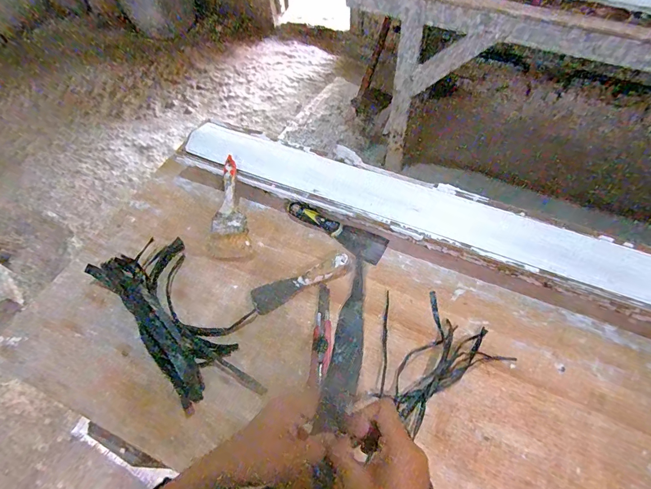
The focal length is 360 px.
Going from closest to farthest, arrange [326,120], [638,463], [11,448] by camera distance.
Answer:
[638,463] → [11,448] → [326,120]

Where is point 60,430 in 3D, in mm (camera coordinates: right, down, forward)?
(-888, 624, 1213)

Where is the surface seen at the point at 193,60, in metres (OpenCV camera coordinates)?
(-0.793, -1.104, 2.168)

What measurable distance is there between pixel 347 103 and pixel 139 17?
4.770ft

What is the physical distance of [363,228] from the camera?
0.647 meters

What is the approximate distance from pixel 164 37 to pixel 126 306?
2.170 meters

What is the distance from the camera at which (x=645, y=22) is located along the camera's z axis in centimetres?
98.0

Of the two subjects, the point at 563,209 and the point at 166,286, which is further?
the point at 563,209

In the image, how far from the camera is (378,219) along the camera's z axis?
61.4cm

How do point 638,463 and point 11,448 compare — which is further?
point 11,448

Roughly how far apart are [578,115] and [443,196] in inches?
43.83

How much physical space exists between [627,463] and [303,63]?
2319 millimetres

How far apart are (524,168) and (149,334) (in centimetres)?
156.5

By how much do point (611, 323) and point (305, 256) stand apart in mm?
490

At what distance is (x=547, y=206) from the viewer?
1.490 m

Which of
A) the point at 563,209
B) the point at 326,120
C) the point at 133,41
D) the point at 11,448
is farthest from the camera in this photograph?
the point at 133,41

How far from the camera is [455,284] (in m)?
0.605

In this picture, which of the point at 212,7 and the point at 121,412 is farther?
the point at 212,7

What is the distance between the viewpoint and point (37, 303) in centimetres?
58.7

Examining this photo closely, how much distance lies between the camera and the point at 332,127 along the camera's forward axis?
195.8cm

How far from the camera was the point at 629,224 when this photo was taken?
124.4 centimetres

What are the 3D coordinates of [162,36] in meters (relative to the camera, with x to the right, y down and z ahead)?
(-0.973, -1.243, 2.166)

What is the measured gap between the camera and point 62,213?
170.3 centimetres
